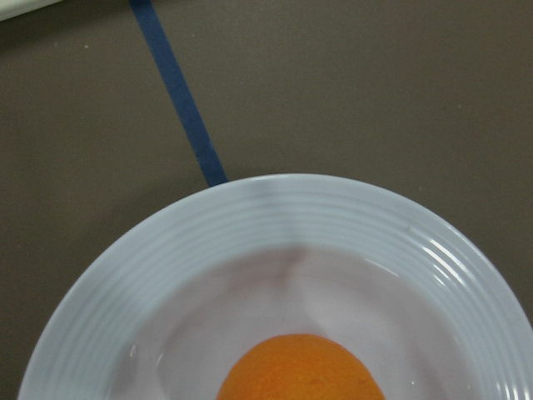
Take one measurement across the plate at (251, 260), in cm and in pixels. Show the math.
Real span ~ 17.8 cm
Edges: (72, 287), (508, 287)
Span in the image = 508 - 72 = 436 px
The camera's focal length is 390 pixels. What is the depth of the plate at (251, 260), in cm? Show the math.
Distance from the camera = focal length * real span / span in the image = 390 * 17.8 / 436 = 15.9 cm
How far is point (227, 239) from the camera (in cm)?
15.9
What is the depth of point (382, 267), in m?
0.17
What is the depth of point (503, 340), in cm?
16.4
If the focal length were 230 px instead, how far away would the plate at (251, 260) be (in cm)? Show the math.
Distance from the camera = focal length * real span / span in the image = 230 * 17.8 / 436 = 9.4 cm
